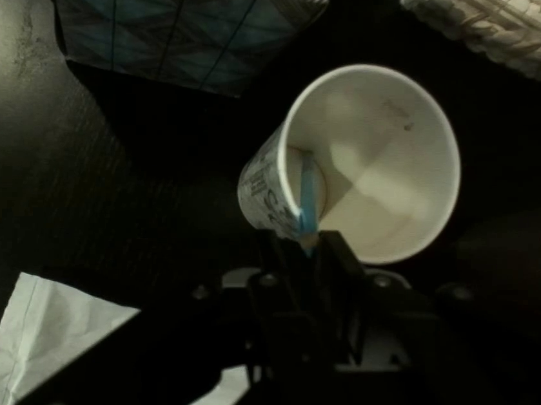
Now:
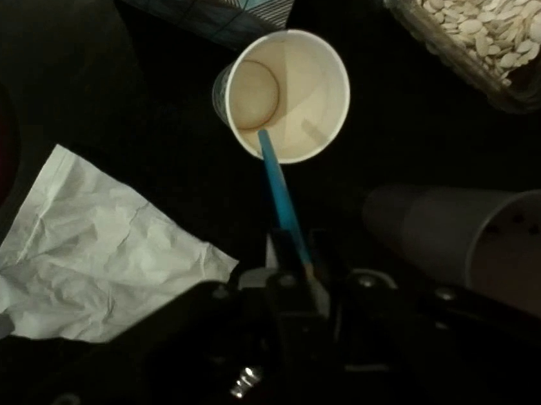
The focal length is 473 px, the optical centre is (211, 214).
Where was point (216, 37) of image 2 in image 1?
[212, 79]
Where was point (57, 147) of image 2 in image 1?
[22, 276]
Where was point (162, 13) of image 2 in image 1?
[135, 63]
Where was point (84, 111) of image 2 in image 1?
[52, 217]
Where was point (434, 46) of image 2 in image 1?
[481, 38]
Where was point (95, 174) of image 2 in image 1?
[84, 302]
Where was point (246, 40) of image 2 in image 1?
[259, 65]
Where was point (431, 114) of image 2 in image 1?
[500, 123]
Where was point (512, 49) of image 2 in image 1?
out of view
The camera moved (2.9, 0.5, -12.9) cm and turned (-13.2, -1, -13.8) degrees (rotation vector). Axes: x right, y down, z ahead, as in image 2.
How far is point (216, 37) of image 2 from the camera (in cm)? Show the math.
Match in image 1: (212, 79)
Lens distortion: small
With the camera's turn undone = (212, 79) rotated by (13.2, 1, 13.8) degrees = (270, -43)
Shift in y = -43 - 37 = -80 px
Pixels from centre = -43 - 214 = -257 px
Depth = (focal length * move down - pixels from centre * move ahead) / shift = (473 * 0.5 - (-257) * (-12.9)) / (-80) = (236.5 - 3315.3) / (-80) = -3078.8 / (-80) = 38.5 cm
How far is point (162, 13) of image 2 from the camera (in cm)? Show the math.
Match in image 1: (135, 63)
Lens distortion: small
With the camera's turn undone = (135, 63) rotated by (13.2, 1, 13.8) degrees = (192, -83)
Shift in y = -83 - 13 = -96 px
Pixels from centre = -83 - 214 = -297 px
Depth = (focal length * move down - pixels from centre * move ahead) / shift = (473 * 0.5 - (-297) * (-12.9)) / (-96) = (236.5 - 3831.3) / (-96) = -3594.8 / (-96) = 37.4 cm
